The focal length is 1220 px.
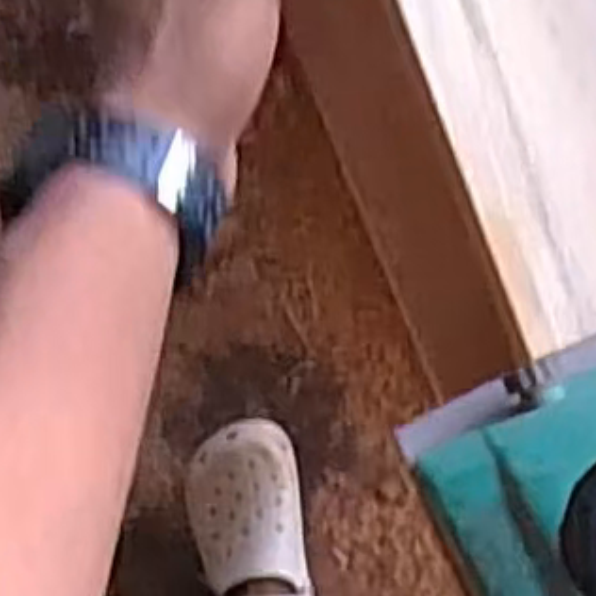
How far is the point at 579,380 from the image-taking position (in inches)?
15.55

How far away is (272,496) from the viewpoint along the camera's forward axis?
1236mm

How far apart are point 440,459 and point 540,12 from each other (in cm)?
19.4

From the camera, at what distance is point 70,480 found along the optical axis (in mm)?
333

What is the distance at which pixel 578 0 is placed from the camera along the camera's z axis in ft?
1.600

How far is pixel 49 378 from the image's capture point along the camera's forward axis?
0.346 meters

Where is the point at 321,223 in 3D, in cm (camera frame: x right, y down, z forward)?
(2.5, -8.0, 135.5)

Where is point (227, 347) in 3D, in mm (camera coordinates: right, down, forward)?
(-81, 58, 1387)

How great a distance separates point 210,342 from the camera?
54.81 inches

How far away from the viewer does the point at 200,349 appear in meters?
1.411

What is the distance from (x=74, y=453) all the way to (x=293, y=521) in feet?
3.061

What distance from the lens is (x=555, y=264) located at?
0.424m

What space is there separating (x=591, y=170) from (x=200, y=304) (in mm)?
946

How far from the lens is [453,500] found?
37.0 centimetres

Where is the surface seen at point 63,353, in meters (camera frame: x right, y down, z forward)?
(-0.068, 0.016, 0.354)
